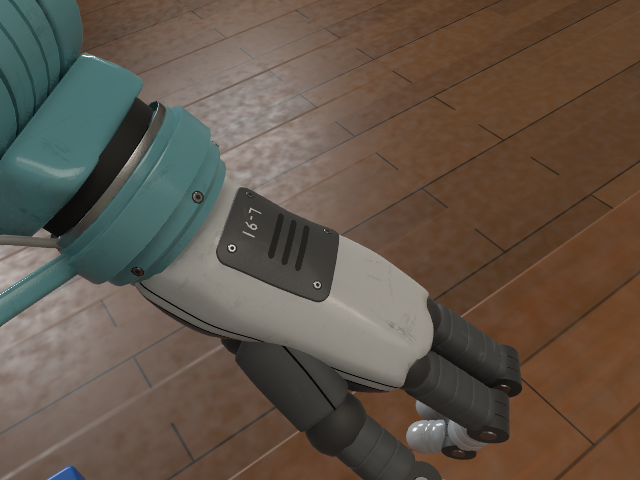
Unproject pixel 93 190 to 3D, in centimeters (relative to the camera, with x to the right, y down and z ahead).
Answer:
(-6.6, -1.4, 17.3)

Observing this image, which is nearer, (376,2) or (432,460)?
(432,460)

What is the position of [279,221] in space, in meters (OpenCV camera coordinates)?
(-0.014, -0.006, 0.203)

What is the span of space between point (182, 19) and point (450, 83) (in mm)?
1601

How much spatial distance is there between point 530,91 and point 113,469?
2.222 metres

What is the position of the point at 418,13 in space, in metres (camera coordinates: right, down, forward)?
(0.530, -1.218, 3.189)

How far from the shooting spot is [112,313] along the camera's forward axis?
6.488ft

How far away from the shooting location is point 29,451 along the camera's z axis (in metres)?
1.670

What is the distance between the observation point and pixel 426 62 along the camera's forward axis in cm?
285.9

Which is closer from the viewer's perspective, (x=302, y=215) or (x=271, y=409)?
(x=271, y=409)

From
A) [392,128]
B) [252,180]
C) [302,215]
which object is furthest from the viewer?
[392,128]

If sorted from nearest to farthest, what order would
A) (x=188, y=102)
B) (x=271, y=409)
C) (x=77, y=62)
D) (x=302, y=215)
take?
1. (x=77, y=62)
2. (x=271, y=409)
3. (x=302, y=215)
4. (x=188, y=102)

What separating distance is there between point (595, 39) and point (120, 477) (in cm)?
278.8

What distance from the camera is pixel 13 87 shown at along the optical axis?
0.523ft

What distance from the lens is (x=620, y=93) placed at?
2575 millimetres

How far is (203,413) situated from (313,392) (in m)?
1.611

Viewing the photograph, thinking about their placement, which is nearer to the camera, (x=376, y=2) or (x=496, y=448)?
(x=496, y=448)

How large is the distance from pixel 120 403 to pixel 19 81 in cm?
174.8

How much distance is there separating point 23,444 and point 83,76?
179.9cm

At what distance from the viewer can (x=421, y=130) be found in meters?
2.509

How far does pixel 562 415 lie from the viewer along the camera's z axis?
81.4 cm

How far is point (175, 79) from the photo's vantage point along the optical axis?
2930 mm

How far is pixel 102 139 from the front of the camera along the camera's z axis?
0.175 meters
